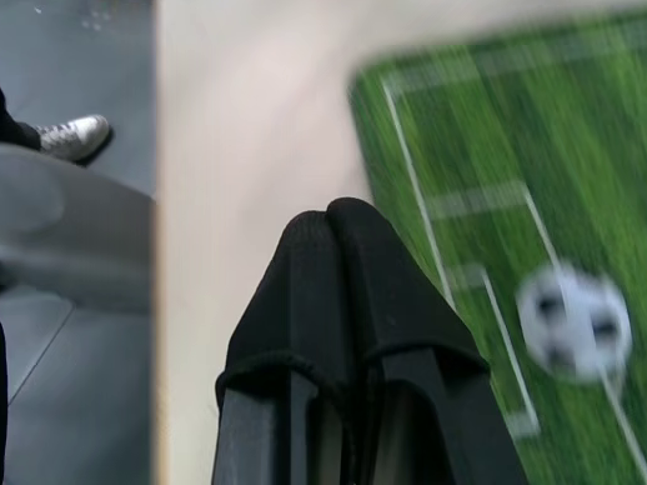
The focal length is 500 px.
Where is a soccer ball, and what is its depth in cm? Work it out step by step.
Pixel: (572, 313)
Opposite edges: (565, 264), (584, 381)
Size in the image = √((584 - 565)² + (381 - 264)²) = 119 px
Actual size ≈ 2.9 cm
Distance = focal length × actual size / size in the image = 500 × 2.9 / 119 = 12.2 cm
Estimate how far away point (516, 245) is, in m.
0.134
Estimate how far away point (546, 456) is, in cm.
11.1
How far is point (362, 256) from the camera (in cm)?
7.2
